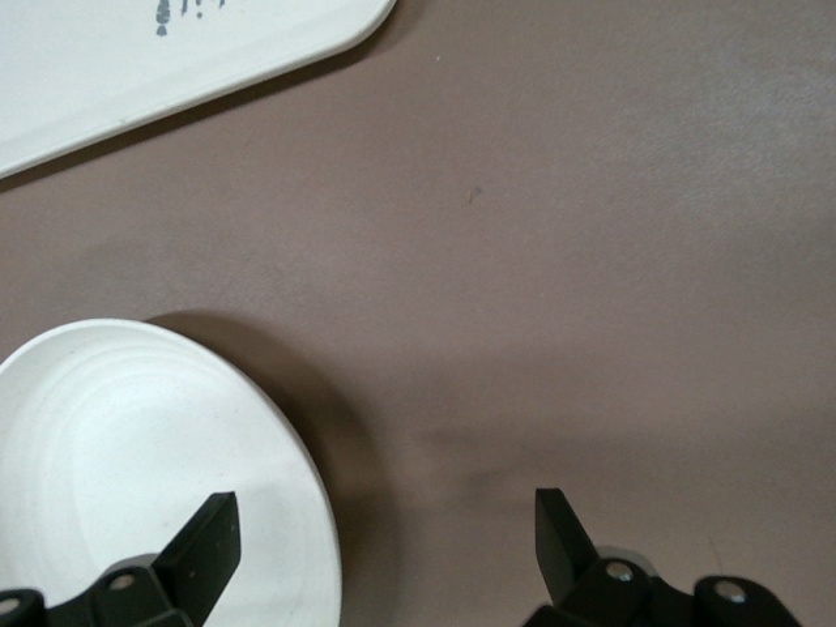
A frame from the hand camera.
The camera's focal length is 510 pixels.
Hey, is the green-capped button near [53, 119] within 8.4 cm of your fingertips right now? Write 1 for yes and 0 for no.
no green-capped button in this image
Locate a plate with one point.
[144, 456]
